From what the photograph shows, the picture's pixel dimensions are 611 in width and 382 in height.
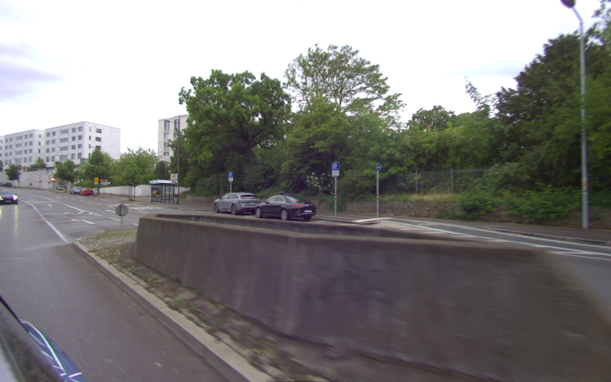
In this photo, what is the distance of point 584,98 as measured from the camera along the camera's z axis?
44.8 feet

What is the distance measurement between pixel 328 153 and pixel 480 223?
472 inches

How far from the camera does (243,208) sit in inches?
848

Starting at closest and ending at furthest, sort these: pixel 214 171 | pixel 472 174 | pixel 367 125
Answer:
pixel 472 174
pixel 367 125
pixel 214 171

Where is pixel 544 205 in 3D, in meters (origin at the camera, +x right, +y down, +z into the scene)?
(10.31, 0.63, 13.42)

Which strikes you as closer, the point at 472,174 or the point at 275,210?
the point at 275,210

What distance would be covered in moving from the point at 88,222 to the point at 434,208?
20.4m

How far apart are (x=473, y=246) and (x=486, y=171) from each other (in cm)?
922

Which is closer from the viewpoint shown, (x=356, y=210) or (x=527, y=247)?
(x=527, y=247)

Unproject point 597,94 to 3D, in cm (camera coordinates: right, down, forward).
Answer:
(1061, -330, 1134)

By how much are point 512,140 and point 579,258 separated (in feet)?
36.7

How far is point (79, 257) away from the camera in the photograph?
8005 millimetres

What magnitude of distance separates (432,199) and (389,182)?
13.4ft

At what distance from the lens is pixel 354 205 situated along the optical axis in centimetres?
2218

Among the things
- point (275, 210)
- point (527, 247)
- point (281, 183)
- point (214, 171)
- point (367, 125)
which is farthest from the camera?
point (214, 171)

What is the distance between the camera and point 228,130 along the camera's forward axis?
37031mm

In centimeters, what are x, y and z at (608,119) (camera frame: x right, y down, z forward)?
(1194, -267, 1233)

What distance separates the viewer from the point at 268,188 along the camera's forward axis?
34479mm

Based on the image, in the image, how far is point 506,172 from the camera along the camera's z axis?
15471mm

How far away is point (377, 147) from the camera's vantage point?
21.3m

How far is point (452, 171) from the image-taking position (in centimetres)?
1794

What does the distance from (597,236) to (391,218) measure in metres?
9.52

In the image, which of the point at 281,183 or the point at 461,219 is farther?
the point at 281,183
